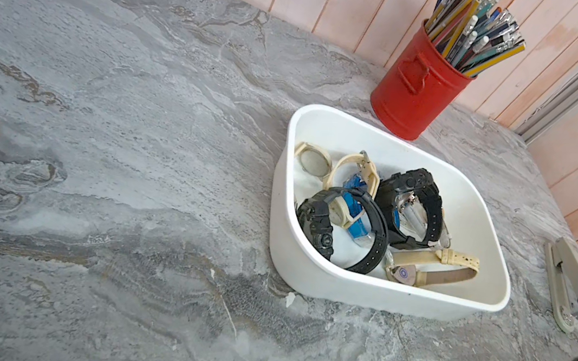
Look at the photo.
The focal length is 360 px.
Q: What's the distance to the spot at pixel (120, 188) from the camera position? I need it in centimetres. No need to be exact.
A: 29 centimetres from the camera.
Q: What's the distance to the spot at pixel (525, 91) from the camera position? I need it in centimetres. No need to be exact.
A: 69 centimetres from the camera.
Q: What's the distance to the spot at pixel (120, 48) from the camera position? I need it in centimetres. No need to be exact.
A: 36 centimetres from the camera.
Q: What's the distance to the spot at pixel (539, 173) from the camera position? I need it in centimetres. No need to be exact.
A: 67 centimetres from the camera.
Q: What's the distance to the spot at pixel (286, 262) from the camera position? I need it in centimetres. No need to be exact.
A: 27 centimetres from the camera.
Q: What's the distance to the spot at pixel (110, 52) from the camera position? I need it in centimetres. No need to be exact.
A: 36 centimetres from the camera.
